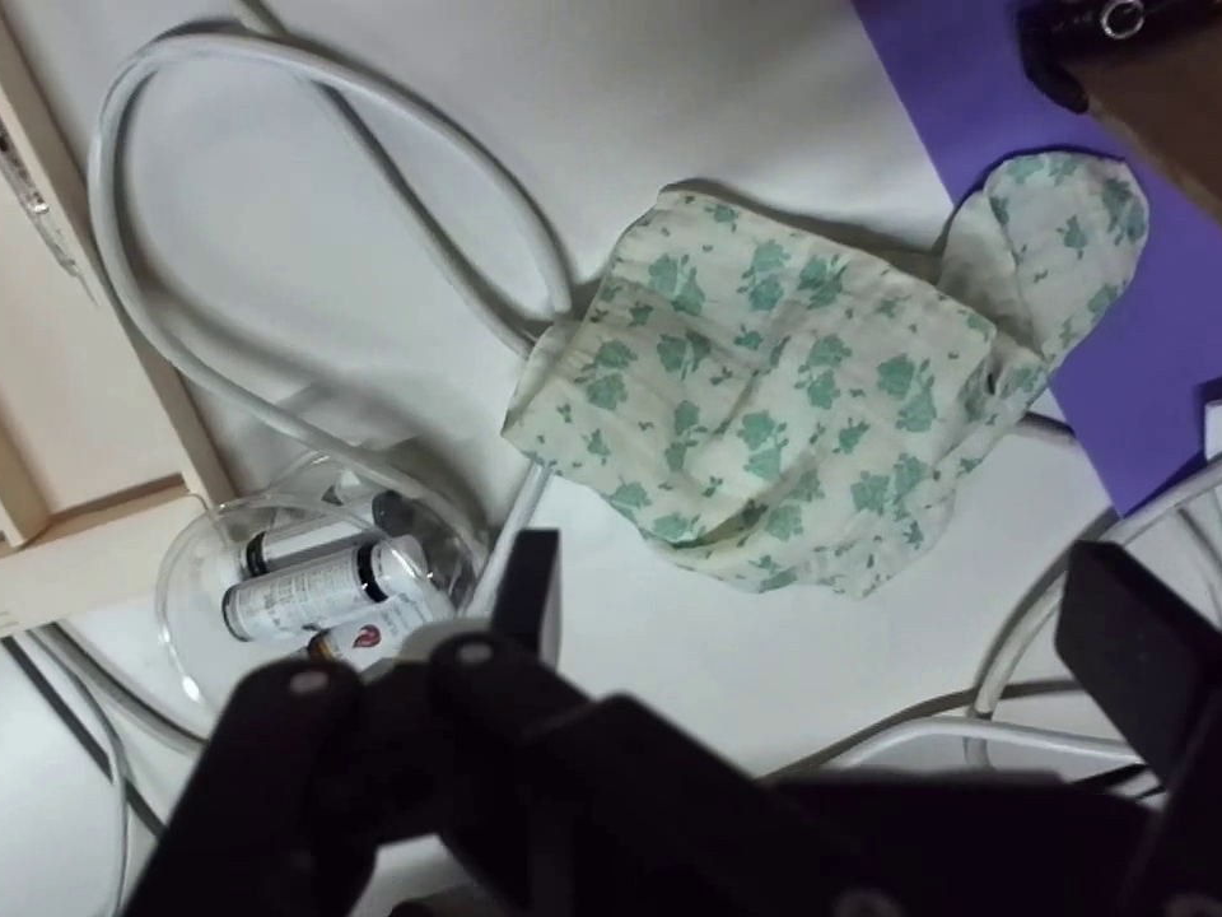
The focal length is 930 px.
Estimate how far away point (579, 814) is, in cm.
9.1
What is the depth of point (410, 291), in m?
0.383
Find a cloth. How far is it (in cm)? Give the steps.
Pixel: (764, 395)
Edge pixels: (663, 189), (998, 441)
Apparent size = √((998 - 663)² + (441 - 189)²) = 419 px
Real size ≈ 15.9 cm
Distance from the camera = focal length · real size / apparent size = 930 · 15.9 / 419 = 35.3 cm
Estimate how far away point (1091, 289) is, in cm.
33.7
